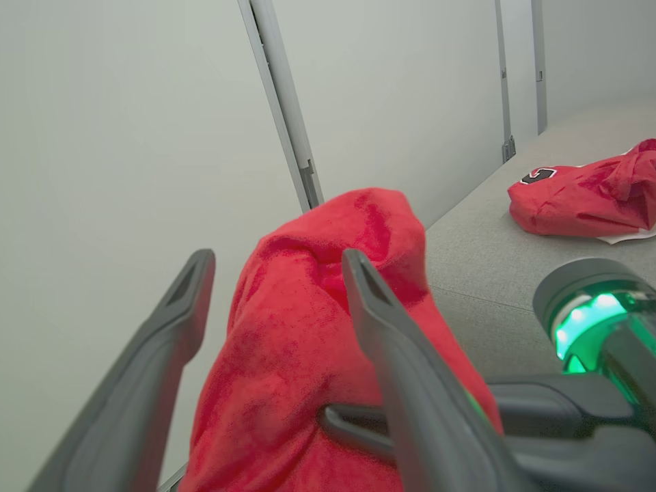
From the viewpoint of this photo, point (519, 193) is 52.8cm away.
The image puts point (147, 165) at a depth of 50.2cm.
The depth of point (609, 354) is 10.3cm.
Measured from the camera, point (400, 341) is 7.2cm away.
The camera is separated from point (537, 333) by 41.6cm.
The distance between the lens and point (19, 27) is 35.8cm.
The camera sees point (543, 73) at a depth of 132.6cm.
